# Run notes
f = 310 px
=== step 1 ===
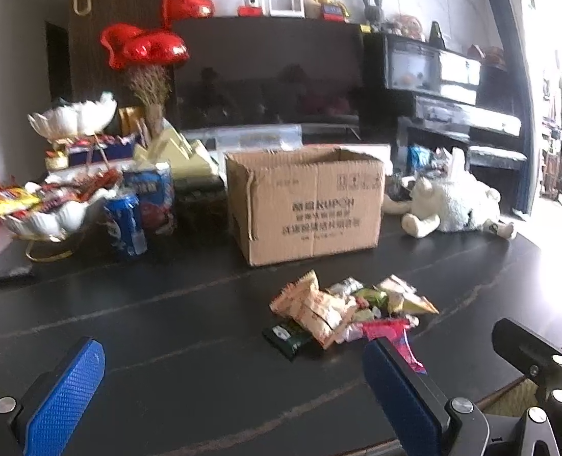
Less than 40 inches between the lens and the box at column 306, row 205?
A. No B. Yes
B
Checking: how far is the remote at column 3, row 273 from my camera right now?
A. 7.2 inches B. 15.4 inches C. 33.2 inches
B
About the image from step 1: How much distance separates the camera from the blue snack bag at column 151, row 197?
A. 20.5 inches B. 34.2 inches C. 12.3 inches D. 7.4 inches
A
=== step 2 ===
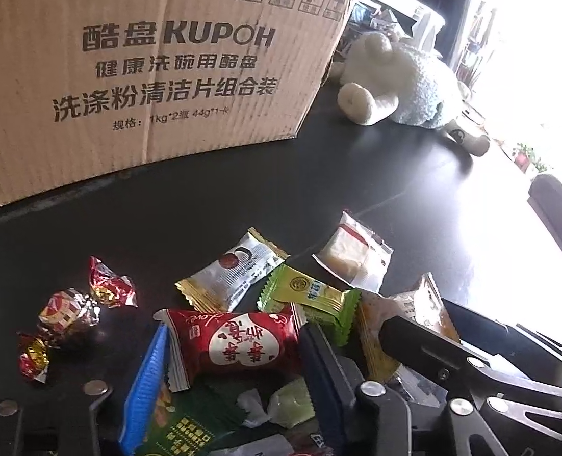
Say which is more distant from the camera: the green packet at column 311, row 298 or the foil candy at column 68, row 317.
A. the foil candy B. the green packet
B
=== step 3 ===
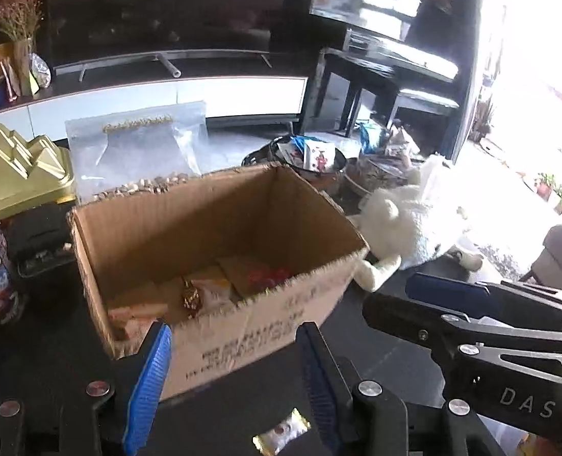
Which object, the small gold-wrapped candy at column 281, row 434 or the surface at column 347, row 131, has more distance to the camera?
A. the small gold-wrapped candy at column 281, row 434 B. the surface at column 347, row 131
B
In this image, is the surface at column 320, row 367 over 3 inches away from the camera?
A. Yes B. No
A
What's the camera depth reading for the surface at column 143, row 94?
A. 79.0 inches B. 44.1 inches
B
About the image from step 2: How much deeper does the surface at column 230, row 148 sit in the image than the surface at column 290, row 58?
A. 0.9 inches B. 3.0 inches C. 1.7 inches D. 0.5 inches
C
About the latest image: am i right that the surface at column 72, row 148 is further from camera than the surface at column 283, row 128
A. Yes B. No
B
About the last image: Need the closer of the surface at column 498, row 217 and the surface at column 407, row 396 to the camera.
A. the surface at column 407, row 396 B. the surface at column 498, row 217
A
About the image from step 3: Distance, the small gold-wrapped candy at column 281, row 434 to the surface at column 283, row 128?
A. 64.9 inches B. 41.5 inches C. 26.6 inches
A
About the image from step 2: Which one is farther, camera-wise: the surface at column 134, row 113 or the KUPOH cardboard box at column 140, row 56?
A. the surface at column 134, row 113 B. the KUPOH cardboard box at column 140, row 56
A
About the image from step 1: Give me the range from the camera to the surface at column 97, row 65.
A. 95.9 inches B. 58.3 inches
B
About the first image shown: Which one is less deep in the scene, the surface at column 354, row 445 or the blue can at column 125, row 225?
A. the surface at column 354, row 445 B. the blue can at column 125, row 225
A
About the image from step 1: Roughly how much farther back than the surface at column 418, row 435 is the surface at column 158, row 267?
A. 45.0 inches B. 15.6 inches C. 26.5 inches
B
